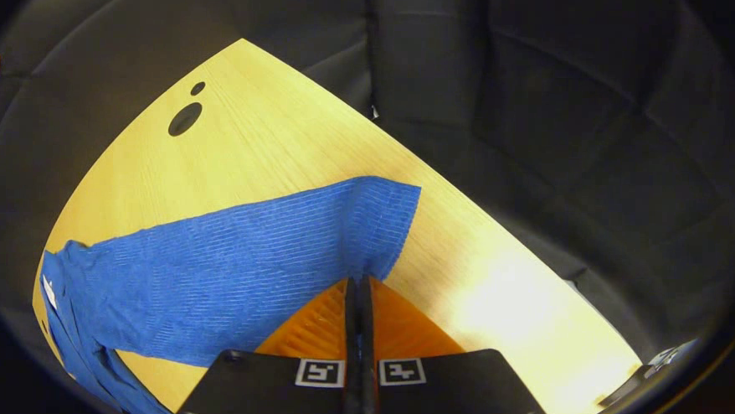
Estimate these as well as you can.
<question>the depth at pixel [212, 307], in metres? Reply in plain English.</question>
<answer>The range from the camera to pixel [212, 307] is 0.160 metres.</answer>
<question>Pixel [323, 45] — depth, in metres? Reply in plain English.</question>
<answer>The z-distance from the camera to pixel [323, 45] is 0.460 metres.</answer>
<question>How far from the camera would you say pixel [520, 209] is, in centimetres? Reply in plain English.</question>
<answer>The z-distance from the camera to pixel [520, 209] is 70.8 centimetres.</answer>
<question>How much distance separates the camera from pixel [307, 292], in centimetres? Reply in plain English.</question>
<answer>Pixel [307, 292] is at a depth of 15.8 centimetres.</answer>
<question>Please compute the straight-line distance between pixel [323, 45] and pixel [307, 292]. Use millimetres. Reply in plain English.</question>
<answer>The vector from pixel [323, 45] to pixel [307, 292] has a length of 539 millimetres.</answer>
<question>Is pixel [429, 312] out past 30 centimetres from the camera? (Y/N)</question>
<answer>N</answer>
